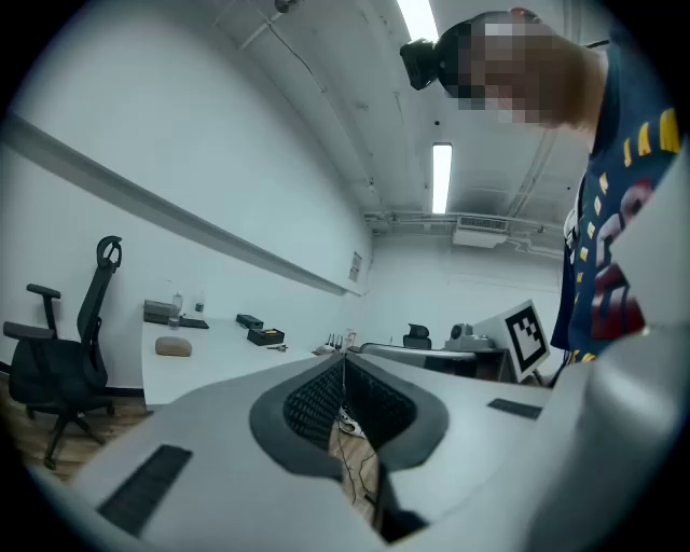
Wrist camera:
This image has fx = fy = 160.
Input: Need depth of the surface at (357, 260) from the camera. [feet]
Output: 10.3
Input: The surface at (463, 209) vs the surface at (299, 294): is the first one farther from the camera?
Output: Yep
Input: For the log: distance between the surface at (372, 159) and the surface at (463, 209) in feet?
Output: 6.2
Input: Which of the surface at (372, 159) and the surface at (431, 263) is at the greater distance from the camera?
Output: surface at (431, 263)
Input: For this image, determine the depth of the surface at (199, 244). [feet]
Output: 3.3
